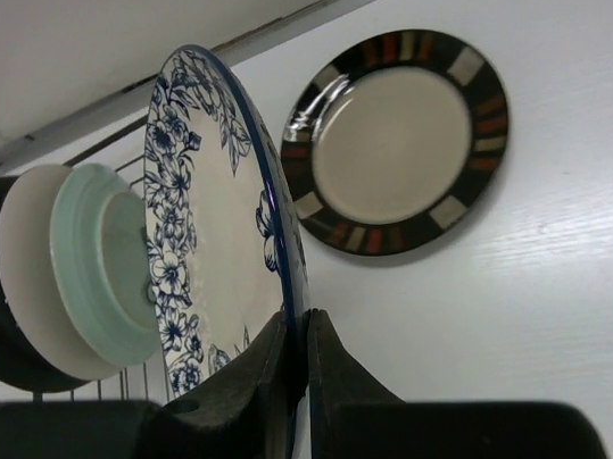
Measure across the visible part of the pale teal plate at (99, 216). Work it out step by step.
Real size ≈ 17.7 cm
Opposite edges: (90, 164), (113, 364)
Size in the image = √((113 - 90)² + (364 - 164)²) = 201 px
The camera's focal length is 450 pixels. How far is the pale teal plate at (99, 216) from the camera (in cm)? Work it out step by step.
Distance from the camera = focal length · real size / size in the image = 450 · 17.7 / 201 = 39.6 cm
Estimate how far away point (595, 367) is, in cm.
32.9
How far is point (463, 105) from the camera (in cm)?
40.4
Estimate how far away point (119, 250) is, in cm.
39.3
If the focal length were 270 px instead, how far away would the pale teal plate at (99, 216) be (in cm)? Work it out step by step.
Distance from the camera = focal length · real size / size in the image = 270 · 17.7 / 201 = 23.8 cm
